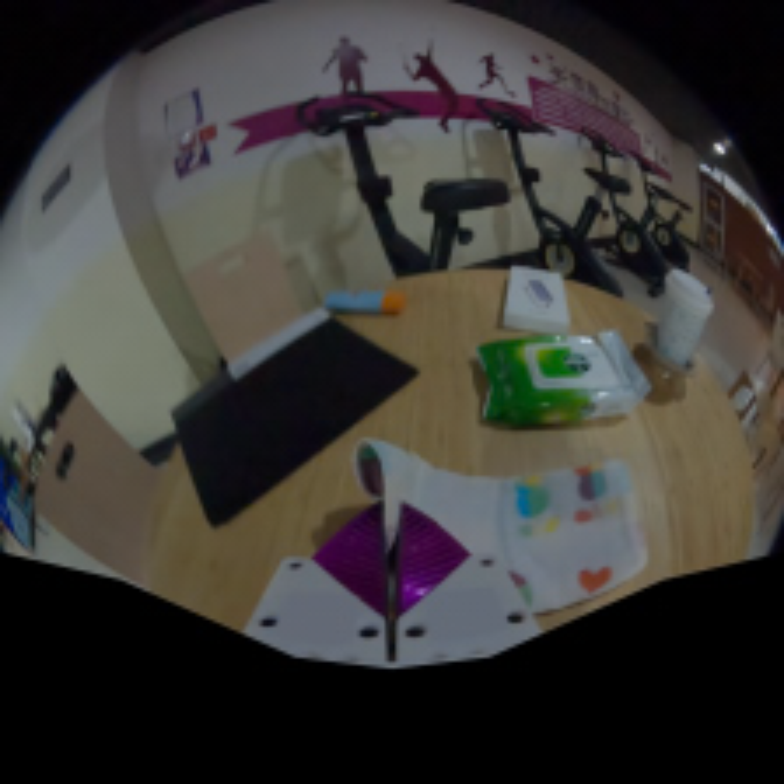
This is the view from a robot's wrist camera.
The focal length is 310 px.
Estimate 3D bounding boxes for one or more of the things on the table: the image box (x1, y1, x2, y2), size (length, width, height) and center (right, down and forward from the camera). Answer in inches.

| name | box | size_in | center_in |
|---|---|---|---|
| green wet wipes pack | [480, 332, 651, 427] | [8.2, 4.3, 1.9] | [8.2, -0.6, 12.8] |

